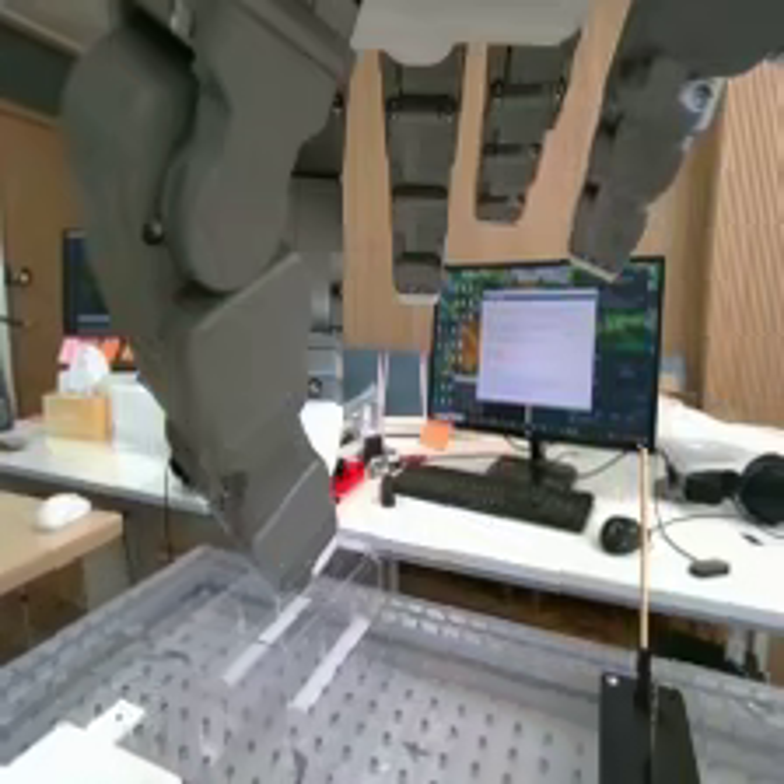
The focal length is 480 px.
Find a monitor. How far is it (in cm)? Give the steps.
Pixel: (547, 348)
Edge pixels: (434, 343), (658, 354)
Size in the image = √((658 - 434)² + (354 - 343)²) = 224 px
Real size ≈ 52.3 cm
Depth = focal length × real size / size in the image = 480 × 52.3 / 224 = 112.1 cm
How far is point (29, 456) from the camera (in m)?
1.357
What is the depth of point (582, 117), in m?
2.626
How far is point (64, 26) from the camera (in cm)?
369.7
